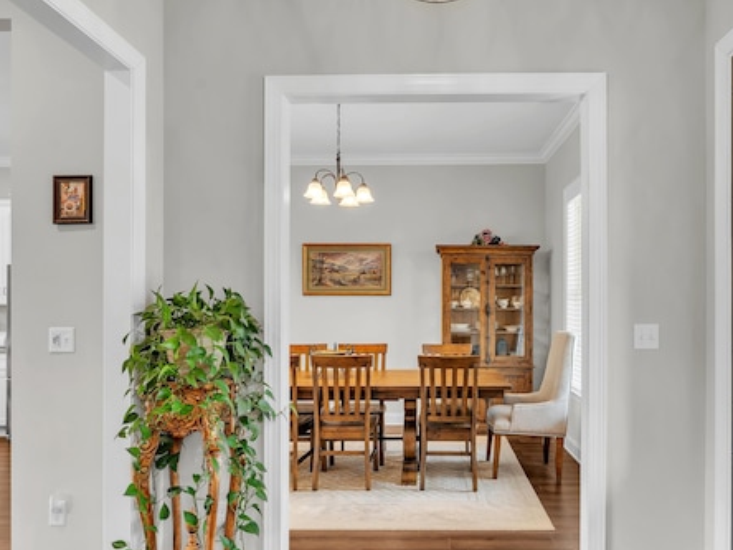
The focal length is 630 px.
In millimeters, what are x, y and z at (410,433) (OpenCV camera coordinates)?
(320, 1144, 4483)

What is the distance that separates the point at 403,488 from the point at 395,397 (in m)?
0.64

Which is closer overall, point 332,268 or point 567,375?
point 567,375

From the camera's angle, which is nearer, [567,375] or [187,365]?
[187,365]

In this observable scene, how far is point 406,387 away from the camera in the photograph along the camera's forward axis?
14.1 ft

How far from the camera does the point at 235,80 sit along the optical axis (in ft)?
9.64

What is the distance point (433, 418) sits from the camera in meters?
4.22

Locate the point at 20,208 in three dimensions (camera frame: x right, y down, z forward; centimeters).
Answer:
(-154, -29, 300)

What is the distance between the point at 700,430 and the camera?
263cm

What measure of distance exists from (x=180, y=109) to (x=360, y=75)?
0.82 m

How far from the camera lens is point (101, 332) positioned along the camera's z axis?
2.92 meters

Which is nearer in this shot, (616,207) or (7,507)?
(616,207)

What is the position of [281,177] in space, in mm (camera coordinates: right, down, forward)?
(-374, -436, 2899)

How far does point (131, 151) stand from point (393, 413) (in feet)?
15.5

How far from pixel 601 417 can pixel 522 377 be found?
3.39 metres

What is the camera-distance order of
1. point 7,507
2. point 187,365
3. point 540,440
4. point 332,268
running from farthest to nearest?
point 332,268 > point 540,440 > point 7,507 > point 187,365

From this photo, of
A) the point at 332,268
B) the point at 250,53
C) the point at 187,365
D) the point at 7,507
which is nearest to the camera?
the point at 187,365

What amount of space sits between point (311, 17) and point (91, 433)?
210 cm

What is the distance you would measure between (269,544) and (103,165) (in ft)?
6.00

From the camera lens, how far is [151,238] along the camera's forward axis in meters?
2.80

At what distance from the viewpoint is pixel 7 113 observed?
17.9 feet

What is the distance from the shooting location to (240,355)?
103 inches

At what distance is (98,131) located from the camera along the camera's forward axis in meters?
2.99
